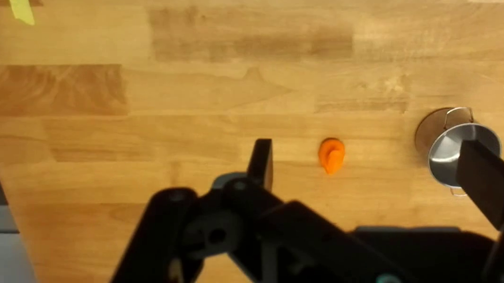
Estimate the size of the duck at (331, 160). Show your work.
Physical span: about 5.4 cm
Edges: (331, 137), (331, 174)
Apparent span = 174 - 137 = 37 px
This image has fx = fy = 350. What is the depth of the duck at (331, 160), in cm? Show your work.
Distance from the camera = focal length * physical span / apparent span = 350 * 5.4 / 37 = 51.1 cm
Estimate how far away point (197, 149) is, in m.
0.531
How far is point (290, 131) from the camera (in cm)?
51.7
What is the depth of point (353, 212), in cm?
56.9
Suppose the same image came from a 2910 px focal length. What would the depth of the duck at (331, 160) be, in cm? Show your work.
Distance from the camera = focal length * physical span / apparent span = 2910 * 5.4 / 37 = 424.7 cm
